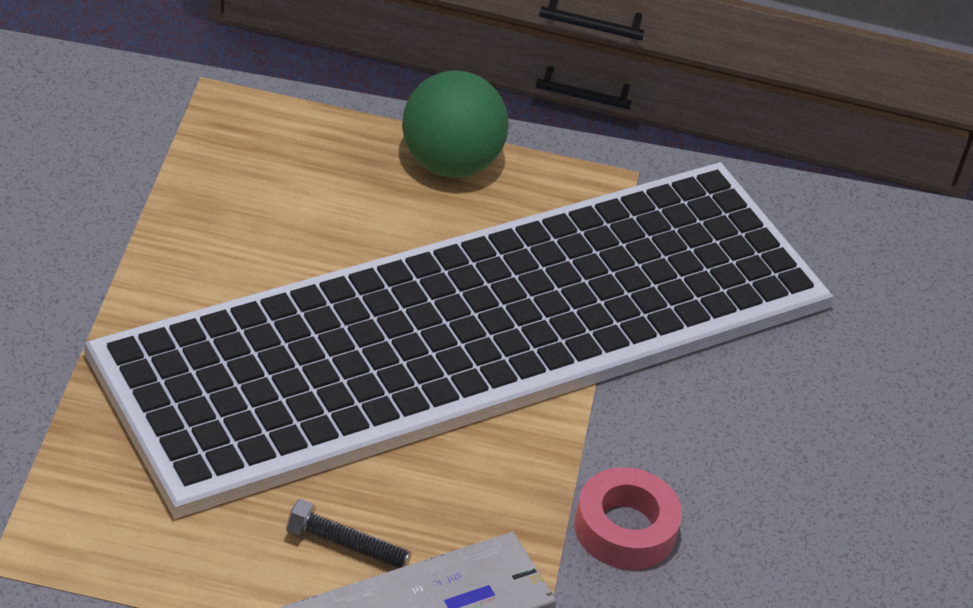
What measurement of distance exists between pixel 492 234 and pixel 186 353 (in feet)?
0.695

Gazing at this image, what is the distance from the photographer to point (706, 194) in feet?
4.761

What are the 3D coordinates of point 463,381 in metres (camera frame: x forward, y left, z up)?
(1.308, 0.013, -0.044)

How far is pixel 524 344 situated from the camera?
1.334m

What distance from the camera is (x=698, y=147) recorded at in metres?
2.583

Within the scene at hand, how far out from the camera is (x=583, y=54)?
99.88 inches

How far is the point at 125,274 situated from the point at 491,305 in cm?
21.7

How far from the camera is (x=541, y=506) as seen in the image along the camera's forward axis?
1.273m

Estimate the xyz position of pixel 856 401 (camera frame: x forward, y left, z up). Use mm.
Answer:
(1361, -219, -58)

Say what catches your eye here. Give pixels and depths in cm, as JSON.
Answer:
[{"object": "bolt", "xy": [343, 535], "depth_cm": 122.4}]

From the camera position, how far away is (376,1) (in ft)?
8.357

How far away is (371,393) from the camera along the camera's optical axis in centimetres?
129.3

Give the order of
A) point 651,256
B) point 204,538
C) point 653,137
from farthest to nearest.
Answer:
point 653,137, point 651,256, point 204,538

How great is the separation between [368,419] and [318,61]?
1369 millimetres

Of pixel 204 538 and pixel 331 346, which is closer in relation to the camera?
pixel 204 538

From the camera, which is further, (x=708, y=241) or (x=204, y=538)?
(x=708, y=241)

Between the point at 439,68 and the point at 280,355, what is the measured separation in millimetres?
1325

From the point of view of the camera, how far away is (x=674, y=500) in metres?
1.264
